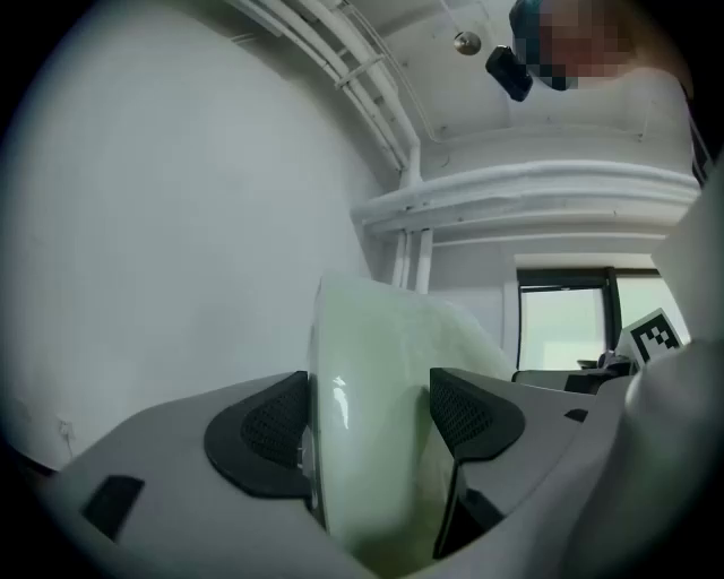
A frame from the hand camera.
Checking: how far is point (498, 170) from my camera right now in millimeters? around 647 millimetres
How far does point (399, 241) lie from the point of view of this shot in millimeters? around 1292 millimetres
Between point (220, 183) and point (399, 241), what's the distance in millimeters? around 1183 millimetres
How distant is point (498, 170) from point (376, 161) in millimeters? around 1247 millimetres
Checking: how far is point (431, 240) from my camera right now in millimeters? around 1170 millimetres
